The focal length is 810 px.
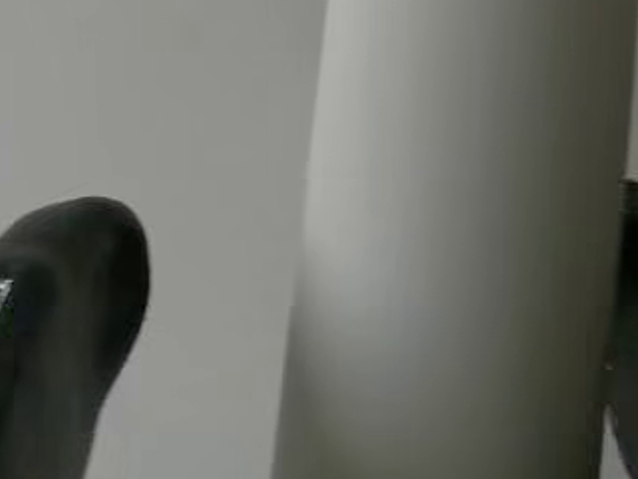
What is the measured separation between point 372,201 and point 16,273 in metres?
0.033

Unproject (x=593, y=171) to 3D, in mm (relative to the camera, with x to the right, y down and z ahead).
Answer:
(25, -6, 77)

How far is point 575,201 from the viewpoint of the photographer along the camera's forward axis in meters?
0.076

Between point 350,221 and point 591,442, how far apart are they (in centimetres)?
3.0

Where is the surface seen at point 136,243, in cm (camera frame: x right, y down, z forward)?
(-2.2, 0.0, 9.8)

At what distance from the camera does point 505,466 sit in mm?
75

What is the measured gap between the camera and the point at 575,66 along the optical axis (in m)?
0.075

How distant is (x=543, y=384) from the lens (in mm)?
75

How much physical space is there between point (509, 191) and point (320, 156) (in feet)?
0.064

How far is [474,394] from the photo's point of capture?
73 millimetres

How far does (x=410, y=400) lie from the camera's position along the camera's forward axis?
2.92 inches

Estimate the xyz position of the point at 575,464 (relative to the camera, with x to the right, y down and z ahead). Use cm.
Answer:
(2.3, 2.0, 7.8)

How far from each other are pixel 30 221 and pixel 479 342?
46mm

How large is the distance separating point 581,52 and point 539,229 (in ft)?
0.056

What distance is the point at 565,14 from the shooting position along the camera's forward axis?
0.243 feet

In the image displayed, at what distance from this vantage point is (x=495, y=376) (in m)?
0.073

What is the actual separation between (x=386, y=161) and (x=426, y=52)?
1.1 cm

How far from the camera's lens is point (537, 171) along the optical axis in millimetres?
74
